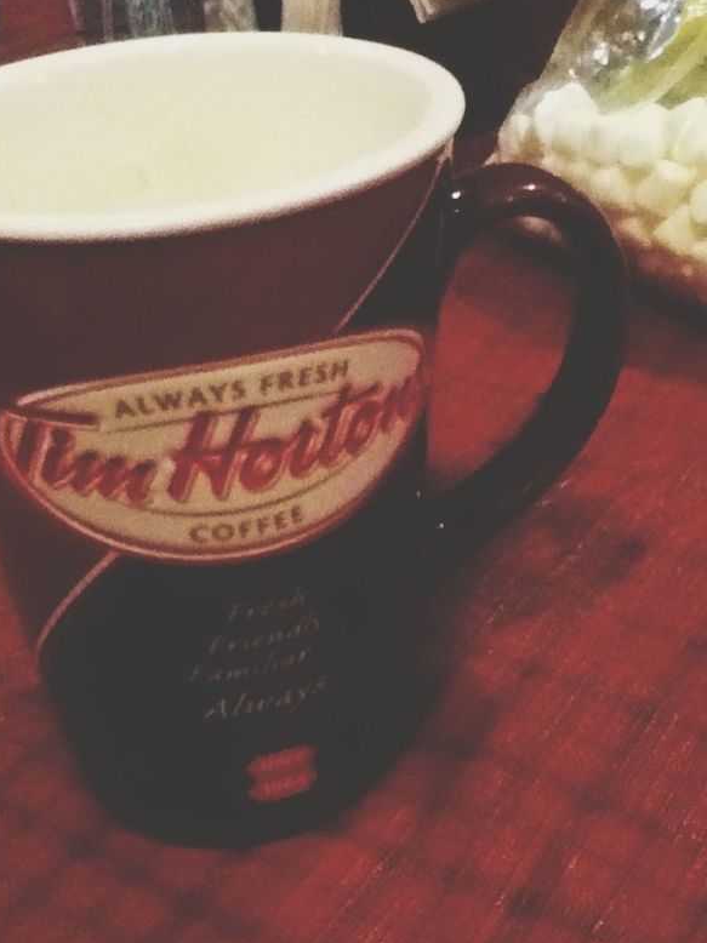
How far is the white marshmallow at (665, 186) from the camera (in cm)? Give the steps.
Edges: (682, 166), (636, 212)
True size ≈ 2.2 cm
Apparent size = sqrt((682 - 636)^2 + (212 - 166)^2) = 65 px
Focal length ≈ 1260 px
Depth = focal length * true size / apparent size = 1260 * 2.2 / 65 = 42.6 cm
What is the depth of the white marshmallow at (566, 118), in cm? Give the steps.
Edges: (572, 83), (572, 153)
True size ≈ 2.6 cm
Apparent size = 153 - 83 = 70 px
Depth = focal length * true size / apparent size = 1260 * 2.6 / 70 = 46.8 cm
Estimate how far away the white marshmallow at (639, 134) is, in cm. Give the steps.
Edges: (644, 105), (644, 172)
True size ≈ 2.3 cm
Apparent size = 172 - 105 = 67 px
Depth = focal length * true size / apparent size = 1260 * 2.3 / 67 = 43.3 cm
